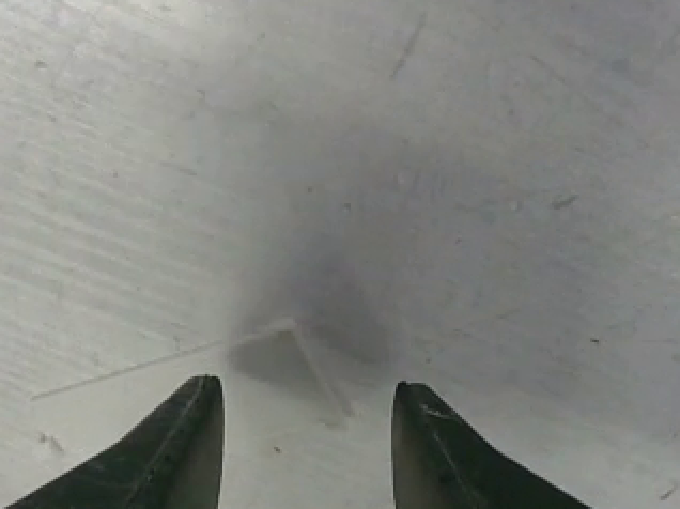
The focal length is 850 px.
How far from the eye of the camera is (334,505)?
0.179 metres

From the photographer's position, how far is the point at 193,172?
0.459 feet

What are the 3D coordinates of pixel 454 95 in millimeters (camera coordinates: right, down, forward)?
(17, -24, 130)

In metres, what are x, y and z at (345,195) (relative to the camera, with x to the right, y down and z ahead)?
(0.001, -0.010, 0.141)

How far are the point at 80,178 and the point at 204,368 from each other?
0.044 metres

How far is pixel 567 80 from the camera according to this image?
12.8cm

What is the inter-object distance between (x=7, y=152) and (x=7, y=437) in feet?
0.222

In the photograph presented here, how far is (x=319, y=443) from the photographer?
0.170m

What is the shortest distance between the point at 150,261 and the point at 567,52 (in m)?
0.078

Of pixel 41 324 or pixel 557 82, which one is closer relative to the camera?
pixel 557 82

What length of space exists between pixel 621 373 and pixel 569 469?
26mm

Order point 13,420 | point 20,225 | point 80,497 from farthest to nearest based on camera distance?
1. point 13,420
2. point 20,225
3. point 80,497

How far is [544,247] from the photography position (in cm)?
14.3

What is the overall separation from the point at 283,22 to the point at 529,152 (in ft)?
0.142

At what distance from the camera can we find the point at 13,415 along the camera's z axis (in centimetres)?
17.2

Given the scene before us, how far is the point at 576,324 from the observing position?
0.494 ft

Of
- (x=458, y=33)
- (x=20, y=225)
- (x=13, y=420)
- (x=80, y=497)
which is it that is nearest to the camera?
(x=80, y=497)

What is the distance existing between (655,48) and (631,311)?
0.154 ft

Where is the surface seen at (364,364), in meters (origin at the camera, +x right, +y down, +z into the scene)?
(0.005, 0.021, 0.159)

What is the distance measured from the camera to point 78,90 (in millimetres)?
134

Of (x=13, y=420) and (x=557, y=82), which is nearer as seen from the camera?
(x=557, y=82)

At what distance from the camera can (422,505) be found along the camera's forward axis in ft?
0.361

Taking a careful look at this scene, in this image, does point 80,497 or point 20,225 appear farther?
point 20,225
